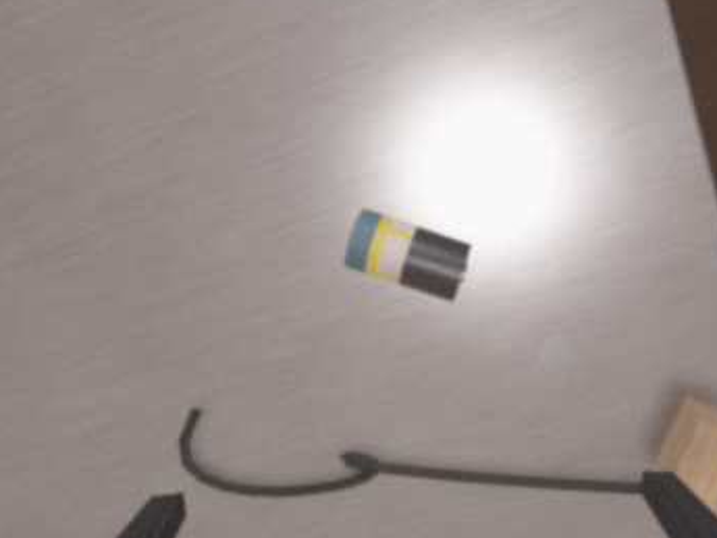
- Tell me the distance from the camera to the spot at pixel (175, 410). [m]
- 0.481 m from the camera.
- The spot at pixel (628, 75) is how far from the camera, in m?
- About 0.397 m.
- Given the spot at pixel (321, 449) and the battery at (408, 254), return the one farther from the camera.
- The spot at pixel (321, 449) is the farther one.
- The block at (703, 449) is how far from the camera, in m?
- The block at (703, 449) sits about 0.380 m away.
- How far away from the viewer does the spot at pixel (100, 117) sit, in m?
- About 0.458 m from the camera.
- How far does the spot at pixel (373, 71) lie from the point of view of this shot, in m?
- Its depth is about 0.423 m.
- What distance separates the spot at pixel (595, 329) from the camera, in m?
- That's 0.421 m.
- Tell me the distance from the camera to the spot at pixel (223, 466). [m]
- 0.481 m from the camera.
